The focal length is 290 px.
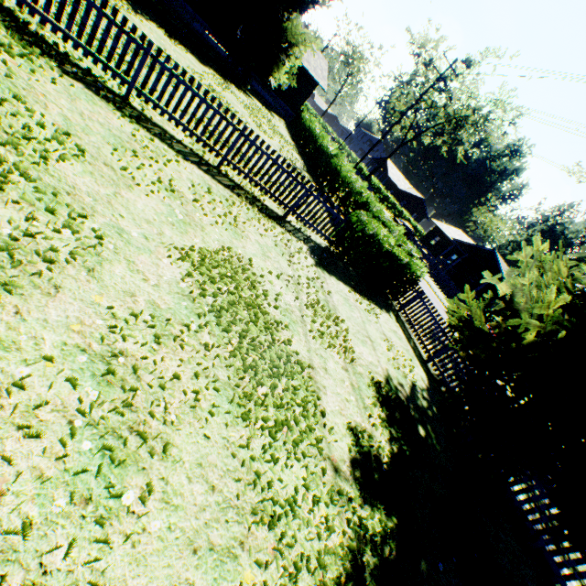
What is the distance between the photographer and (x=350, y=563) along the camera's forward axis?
329cm

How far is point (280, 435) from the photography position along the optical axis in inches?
148

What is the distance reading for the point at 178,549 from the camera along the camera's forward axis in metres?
2.32

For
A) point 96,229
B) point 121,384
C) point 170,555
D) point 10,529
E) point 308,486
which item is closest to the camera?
point 10,529

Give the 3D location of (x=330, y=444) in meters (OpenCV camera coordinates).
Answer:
(0.54, 2.22, 4.29)

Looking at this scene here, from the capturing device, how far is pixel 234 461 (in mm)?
3111

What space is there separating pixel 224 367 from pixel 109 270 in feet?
6.05

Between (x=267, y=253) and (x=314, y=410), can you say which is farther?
(x=267, y=253)

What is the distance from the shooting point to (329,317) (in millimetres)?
7020

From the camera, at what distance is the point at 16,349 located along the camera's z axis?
241 centimetres

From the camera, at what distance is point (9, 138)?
3721 millimetres

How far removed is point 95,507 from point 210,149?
8073 mm

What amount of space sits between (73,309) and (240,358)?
6.52ft

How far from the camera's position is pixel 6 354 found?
2350mm

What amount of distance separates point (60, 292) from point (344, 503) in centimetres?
414

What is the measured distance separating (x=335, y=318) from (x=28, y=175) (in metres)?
5.98

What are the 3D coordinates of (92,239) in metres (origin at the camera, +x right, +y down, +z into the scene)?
(-2.50, -0.67, 3.67)

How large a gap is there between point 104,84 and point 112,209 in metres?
4.57

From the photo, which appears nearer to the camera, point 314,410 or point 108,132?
point 314,410

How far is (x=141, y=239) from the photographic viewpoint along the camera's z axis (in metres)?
4.27

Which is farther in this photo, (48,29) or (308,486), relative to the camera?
(48,29)

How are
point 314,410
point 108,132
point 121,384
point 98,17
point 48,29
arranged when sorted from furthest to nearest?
point 48,29 → point 98,17 → point 108,132 → point 314,410 → point 121,384

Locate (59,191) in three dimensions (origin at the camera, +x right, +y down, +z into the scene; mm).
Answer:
(-3014, -1304, 3775)
